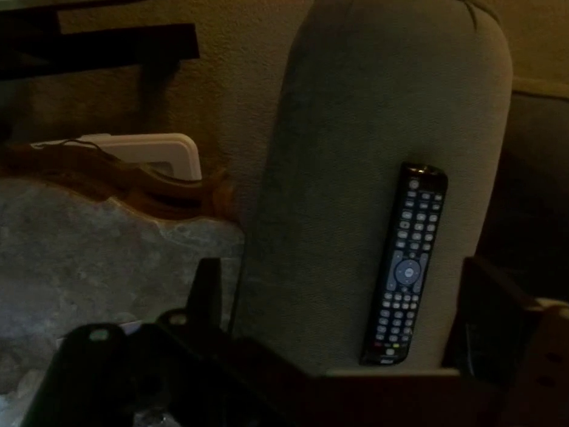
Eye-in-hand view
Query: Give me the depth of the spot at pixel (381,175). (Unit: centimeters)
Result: around 44.4 cm
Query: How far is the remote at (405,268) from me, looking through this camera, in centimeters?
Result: around 43.5 cm
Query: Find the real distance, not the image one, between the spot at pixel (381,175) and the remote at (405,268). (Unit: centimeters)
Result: around 9.3 cm
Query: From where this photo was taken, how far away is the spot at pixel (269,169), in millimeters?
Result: around 509 mm
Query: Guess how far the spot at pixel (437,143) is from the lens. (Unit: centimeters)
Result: around 45.1 cm
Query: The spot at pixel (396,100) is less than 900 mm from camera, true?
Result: yes
